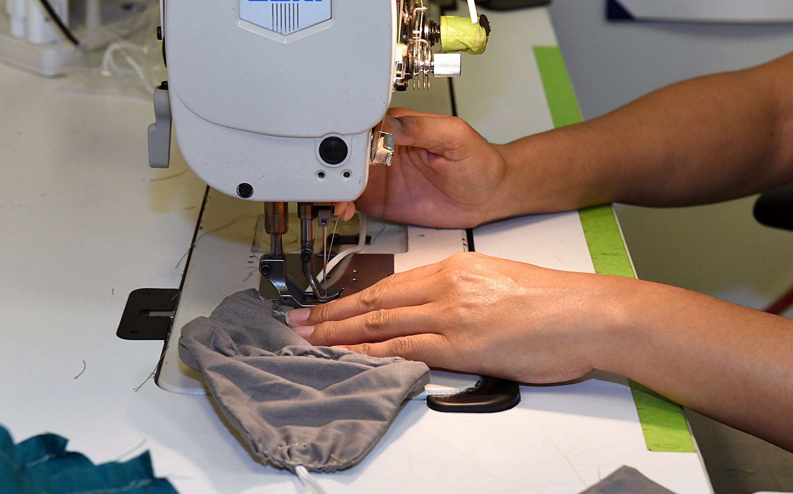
In this image, the depth of the spot at (272, 266) is roughly 71 cm.
From the viewpoint of this photo, the black machine part near (479, 398) is 66 cm away.
The distance from the camera to the gray fabric mask near (295, 387) is 64 cm.
The Euclidean distance from the black machine part near (479, 398) to the gray machine lever near (160, 129) measures 23 cm.
The range from the camera to the gray machine lever near (160, 129) is 68 cm.
The distance between the lens and the presser foot near (292, 288) is 72 cm.
